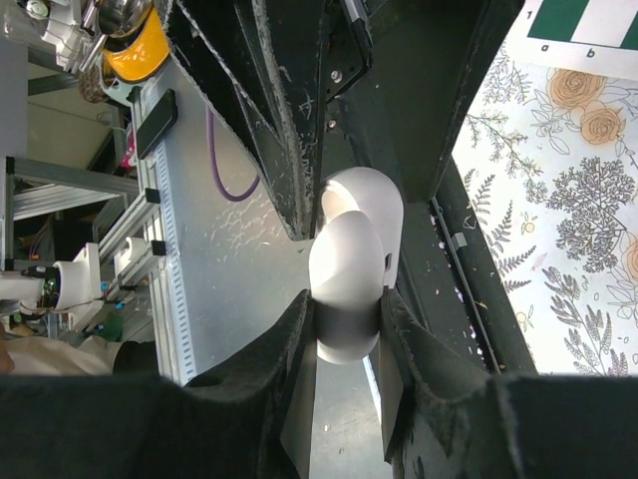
How far are the point at (x=486, y=137) and the point at (x=208, y=331) from each other? (in cm) Answer in a sentence. The distance of the point at (x=486, y=137) from the point at (x=208, y=331) is about 48.5 cm.
Find out if the point at (x=261, y=296) is farther than 30 cm from the camera
Return a boolean. True
what depth is the point at (x=480, y=279) at
(in cm) Answer in a sentence. The point at (x=480, y=279) is at a depth of 36.6 cm.
I'd like to know which is nearer the camera: the point at (x=291, y=395) or the point at (x=57, y=233). Answer in a sentence. Comparing how far the point at (x=291, y=395) and the point at (x=57, y=233) are from the camera, the nearer is the point at (x=291, y=395).
